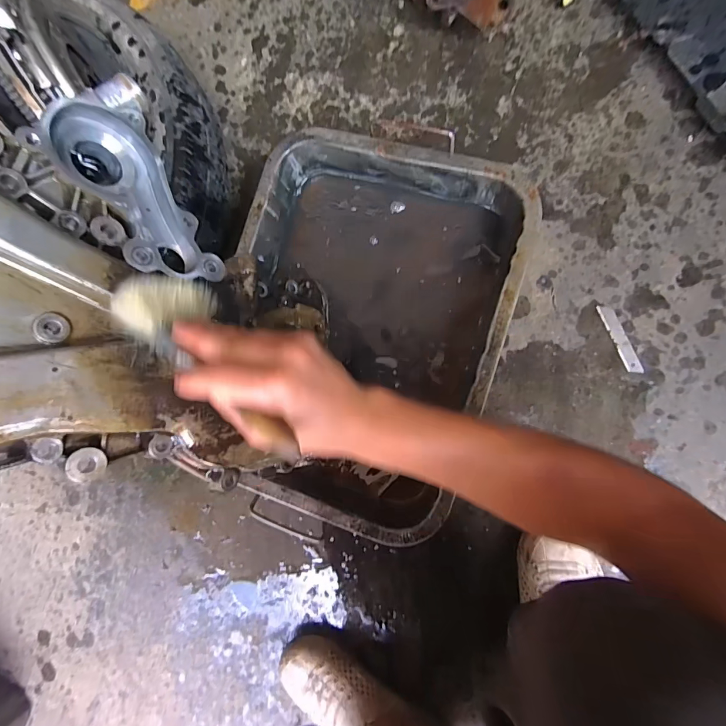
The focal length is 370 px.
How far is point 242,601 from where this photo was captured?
591 millimetres

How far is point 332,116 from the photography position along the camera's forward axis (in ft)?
2.013

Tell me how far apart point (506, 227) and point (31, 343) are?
53.6 cm

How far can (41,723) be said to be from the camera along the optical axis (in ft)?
2.130

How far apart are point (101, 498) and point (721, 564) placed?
2.638 feet

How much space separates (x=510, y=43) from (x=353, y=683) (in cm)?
96.6

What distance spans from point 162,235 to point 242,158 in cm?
37.0

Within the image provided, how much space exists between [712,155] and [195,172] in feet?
2.364

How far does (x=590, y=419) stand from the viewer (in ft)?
1.694

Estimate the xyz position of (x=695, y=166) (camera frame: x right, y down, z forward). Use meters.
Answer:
(0.466, -0.275, 0.516)

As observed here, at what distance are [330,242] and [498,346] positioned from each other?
0.297 meters

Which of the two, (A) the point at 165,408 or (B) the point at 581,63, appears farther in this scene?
(B) the point at 581,63

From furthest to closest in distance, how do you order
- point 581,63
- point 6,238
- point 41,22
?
point 581,63 > point 41,22 > point 6,238

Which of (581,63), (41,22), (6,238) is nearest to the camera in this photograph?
(6,238)

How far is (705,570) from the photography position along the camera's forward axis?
0.743ft

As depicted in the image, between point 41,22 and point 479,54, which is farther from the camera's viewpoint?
point 479,54

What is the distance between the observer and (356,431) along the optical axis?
0.912 ft

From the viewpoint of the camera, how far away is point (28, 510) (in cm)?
67.4

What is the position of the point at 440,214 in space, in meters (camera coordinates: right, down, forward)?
(0.112, -0.217, 0.537)

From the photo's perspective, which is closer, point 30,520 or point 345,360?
point 345,360

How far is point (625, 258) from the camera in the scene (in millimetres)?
524

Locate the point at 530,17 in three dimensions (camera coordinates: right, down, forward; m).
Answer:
(0.258, -0.533, 0.569)

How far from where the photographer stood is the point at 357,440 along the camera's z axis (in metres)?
0.280
